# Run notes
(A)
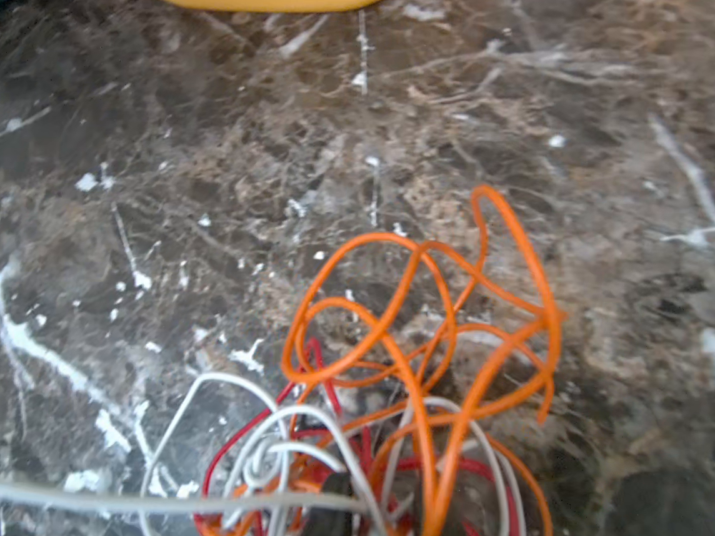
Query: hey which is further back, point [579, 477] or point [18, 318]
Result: point [18, 318]
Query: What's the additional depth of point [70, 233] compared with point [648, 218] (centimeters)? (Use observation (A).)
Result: 7.5
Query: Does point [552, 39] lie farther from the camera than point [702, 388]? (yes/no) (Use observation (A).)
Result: yes
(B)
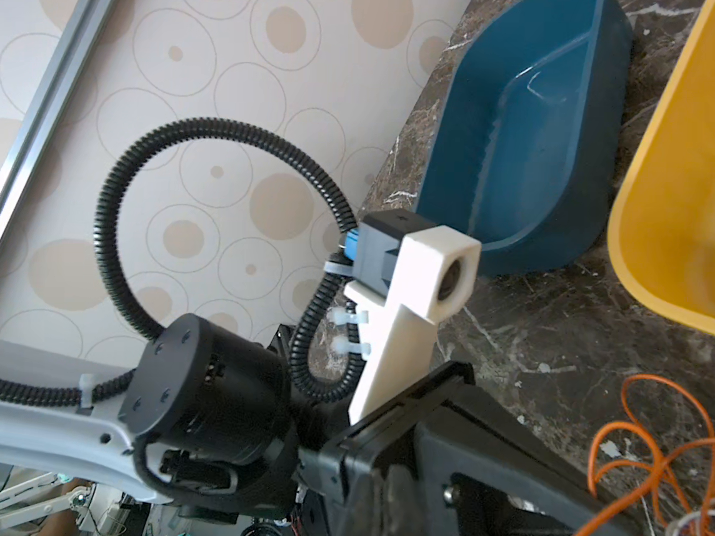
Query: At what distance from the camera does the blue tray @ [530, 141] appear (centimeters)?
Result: 37.8
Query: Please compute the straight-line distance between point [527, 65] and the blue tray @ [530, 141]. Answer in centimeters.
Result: 9.2
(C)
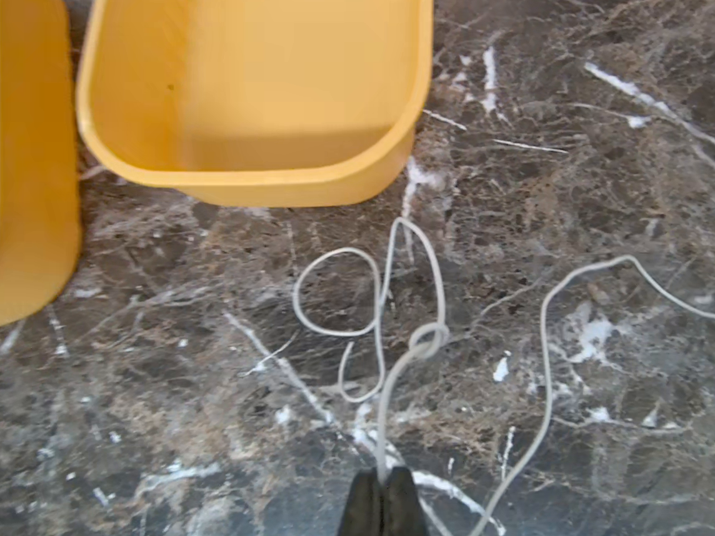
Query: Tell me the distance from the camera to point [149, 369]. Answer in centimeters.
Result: 23.9
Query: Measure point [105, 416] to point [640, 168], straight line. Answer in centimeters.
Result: 31.2
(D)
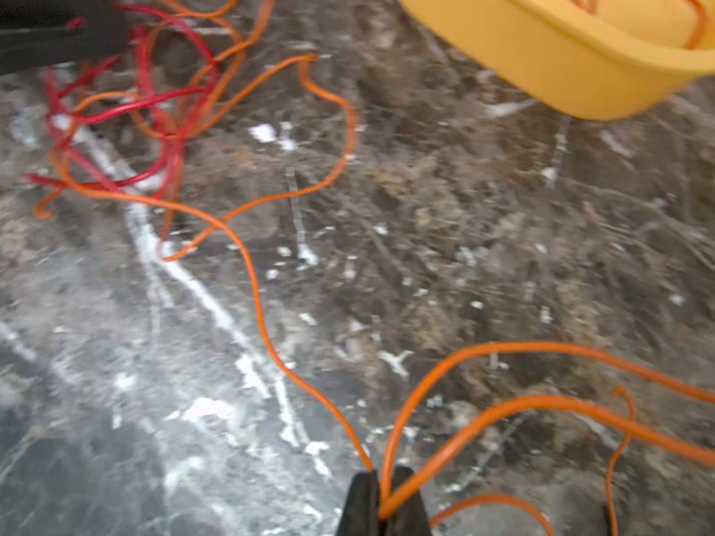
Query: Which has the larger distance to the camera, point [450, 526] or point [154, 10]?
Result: point [154, 10]
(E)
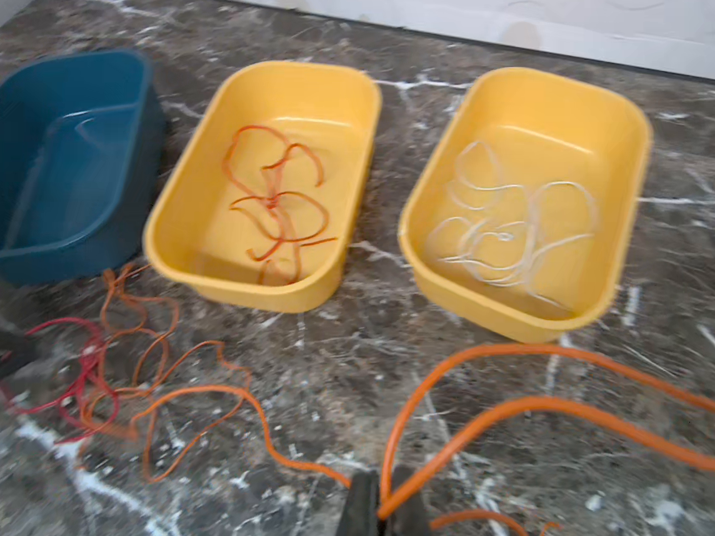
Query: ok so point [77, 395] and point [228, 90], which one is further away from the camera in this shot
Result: point [228, 90]
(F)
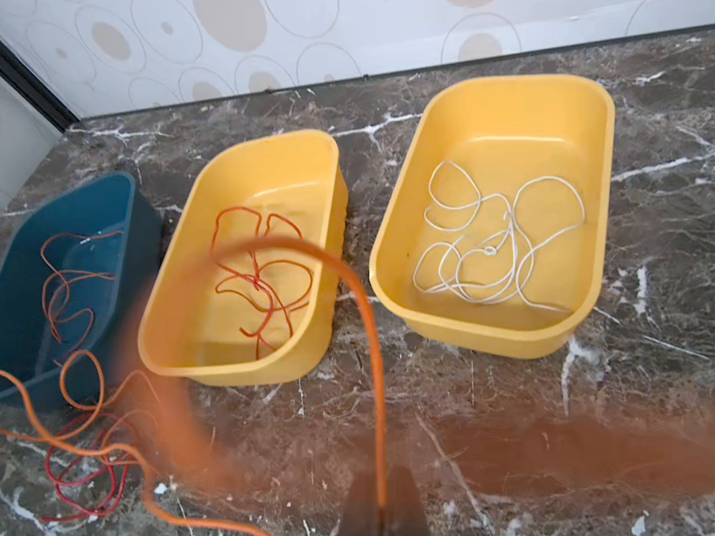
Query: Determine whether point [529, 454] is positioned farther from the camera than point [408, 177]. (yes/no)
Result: no
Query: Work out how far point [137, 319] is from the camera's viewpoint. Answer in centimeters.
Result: 42.6
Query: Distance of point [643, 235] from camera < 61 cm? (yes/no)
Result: yes
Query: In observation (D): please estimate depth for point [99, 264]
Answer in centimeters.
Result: 19.2
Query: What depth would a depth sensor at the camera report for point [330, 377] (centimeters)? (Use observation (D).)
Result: 18.0
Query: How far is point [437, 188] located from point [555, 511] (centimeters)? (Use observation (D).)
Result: 13.4
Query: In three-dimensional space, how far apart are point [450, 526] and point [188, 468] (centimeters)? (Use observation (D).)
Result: 11.0
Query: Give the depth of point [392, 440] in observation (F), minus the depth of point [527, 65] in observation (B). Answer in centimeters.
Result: -9.6
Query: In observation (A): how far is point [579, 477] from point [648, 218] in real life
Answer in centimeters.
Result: 7.0
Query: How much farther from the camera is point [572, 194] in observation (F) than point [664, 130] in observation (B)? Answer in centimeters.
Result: 15.4
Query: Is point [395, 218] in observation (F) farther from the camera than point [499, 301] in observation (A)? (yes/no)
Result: yes
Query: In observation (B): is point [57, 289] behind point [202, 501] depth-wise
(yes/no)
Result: yes
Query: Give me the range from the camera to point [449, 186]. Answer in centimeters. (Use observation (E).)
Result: 40.4
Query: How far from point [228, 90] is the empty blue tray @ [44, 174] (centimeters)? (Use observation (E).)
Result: 22.8
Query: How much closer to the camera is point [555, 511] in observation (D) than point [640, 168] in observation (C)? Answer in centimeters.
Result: 4.2
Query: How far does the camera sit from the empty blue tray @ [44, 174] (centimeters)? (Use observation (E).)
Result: 47.7
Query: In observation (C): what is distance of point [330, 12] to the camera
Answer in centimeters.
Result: 25.5
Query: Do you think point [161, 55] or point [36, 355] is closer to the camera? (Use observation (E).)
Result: point [36, 355]
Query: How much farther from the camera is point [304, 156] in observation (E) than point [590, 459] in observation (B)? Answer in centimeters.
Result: 23.3
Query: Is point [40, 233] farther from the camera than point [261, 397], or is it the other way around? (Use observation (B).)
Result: point [40, 233]
